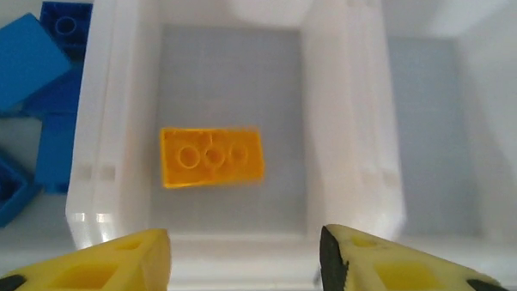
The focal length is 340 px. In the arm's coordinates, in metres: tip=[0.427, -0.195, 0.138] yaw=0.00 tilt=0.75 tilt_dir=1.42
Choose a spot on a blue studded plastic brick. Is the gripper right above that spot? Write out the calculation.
Blue studded plastic brick: at (17, 60)
Spot straight below the gripper: (217, 230)
Error right in the image ≈ -0.098 m
Error up in the image ≈ 0.079 m
Image right, in the arm's axes = (cos(yaw), sin(yaw)) = (cos(0.00), sin(0.00)) = (1.000, 0.000)
Image up, in the arm's axes = (-sin(yaw), cos(yaw)) = (0.000, 1.000)
Move = error right * image right + error up * image up = -0.098 * (1.000, 0.000) + 0.079 * (0.000, 1.000) = (-0.098, 0.079) m
Target = tip + move = (0.427, -0.195) + (-0.098, 0.079) = (0.329, -0.116) m
Distance to move = sqrt((-0.098)^2 + 0.079^2) = 0.126 m
Lined up (within 0.02 m)? 0.126 >= 0.02, so no
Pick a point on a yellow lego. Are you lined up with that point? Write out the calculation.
Yellow lego: at (199, 156)
Spot straight below the gripper: (217, 230)
Error right in the image ≈ -0.012 m
Error up in the image ≈ 0.041 m
Image right, in the arm's axes = (cos(yaw), sin(yaw)) = (cos(0.00), sin(0.00)) = (1.000, 0.000)
Image up, in the arm's axes = (-sin(yaw), cos(yaw)) = (0.000, 1.000)
Move = error right * image right + error up * image up = -0.012 * (1.000, 0.000) + 0.041 * (0.000, 1.000) = (-0.012, 0.041) m
Target = tip + move = (0.427, -0.195) + (-0.012, 0.041) = (0.415, -0.154) m
Distance to move = sqrt((-0.012)^2 + 0.041^2) = 0.043 m
Lined up (within 0.02 m)? 0.043 >= 0.02, so no
